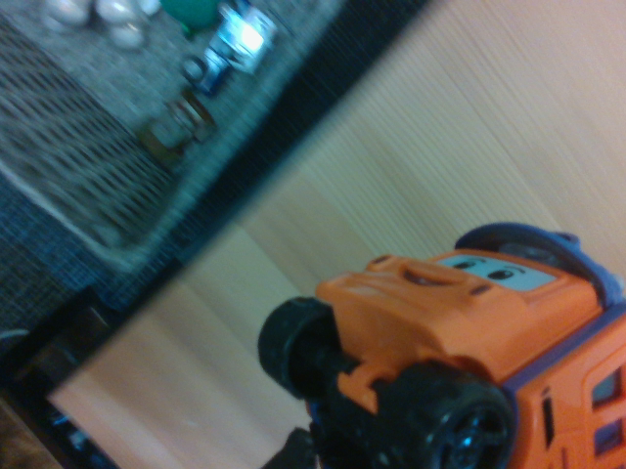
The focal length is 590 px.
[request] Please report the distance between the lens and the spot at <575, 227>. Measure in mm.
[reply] 374 millimetres.
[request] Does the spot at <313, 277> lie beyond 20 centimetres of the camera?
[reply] Yes.
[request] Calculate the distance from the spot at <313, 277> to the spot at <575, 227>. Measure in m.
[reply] 0.167 metres.
